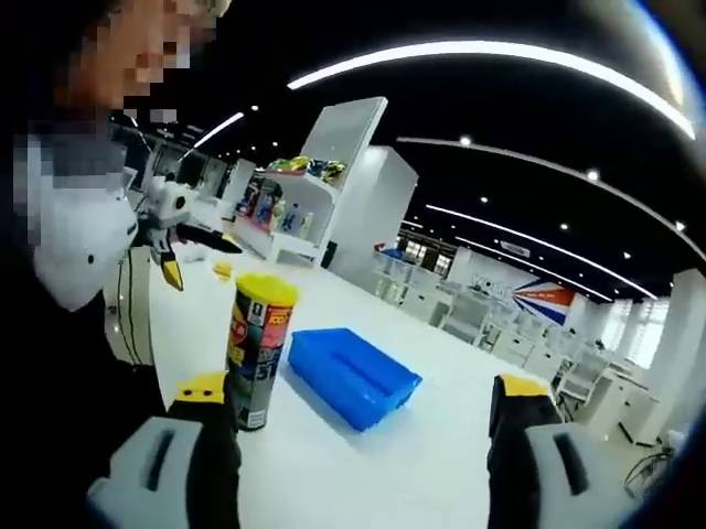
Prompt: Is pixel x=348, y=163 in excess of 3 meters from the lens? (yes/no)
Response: no

